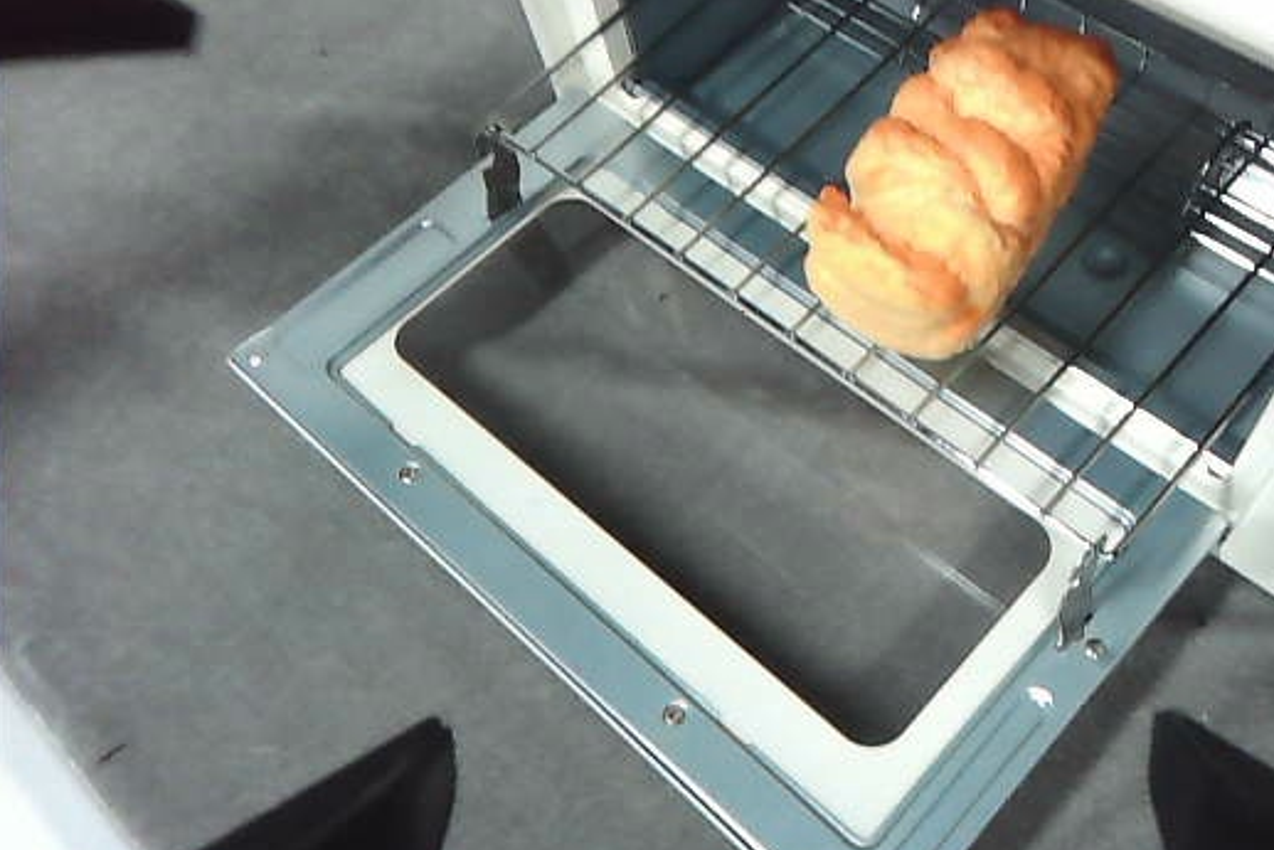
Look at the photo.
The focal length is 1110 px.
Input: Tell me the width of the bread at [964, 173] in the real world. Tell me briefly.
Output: Around 5.7 cm across.
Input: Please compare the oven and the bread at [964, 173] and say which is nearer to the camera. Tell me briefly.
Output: Should be the bread.
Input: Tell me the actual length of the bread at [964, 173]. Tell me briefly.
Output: Around 10.1 cm, longest side.
